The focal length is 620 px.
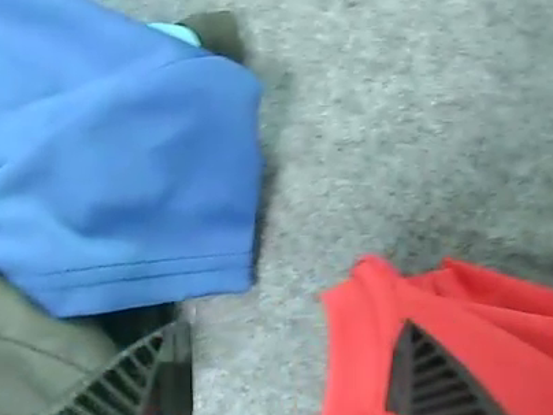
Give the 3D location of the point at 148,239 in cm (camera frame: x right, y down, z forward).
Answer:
(-4.8, 1.2, 23.0)

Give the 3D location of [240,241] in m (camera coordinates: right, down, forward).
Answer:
(-0.015, 0.014, 0.248)

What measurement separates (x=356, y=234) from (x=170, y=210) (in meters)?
0.08

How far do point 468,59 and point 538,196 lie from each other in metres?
0.06

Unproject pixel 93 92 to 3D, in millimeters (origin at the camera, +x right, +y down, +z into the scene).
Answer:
(-64, -41, 216)

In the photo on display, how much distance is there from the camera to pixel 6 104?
0.21 metres

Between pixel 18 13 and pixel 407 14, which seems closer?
pixel 18 13

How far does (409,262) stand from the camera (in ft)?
0.85

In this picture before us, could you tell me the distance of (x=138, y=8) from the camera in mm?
275

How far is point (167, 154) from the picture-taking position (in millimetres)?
226

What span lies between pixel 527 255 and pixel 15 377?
0.659 ft

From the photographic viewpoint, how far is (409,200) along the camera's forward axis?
0.26 meters

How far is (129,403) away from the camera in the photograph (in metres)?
0.10

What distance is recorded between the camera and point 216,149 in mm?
231

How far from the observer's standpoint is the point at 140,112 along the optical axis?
0.22 m

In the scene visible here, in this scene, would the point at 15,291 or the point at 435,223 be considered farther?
the point at 435,223

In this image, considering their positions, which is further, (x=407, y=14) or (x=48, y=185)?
(x=407, y=14)

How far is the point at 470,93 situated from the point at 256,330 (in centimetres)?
13.2

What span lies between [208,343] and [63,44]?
131mm

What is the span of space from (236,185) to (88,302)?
71 millimetres

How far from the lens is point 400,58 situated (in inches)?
10.53
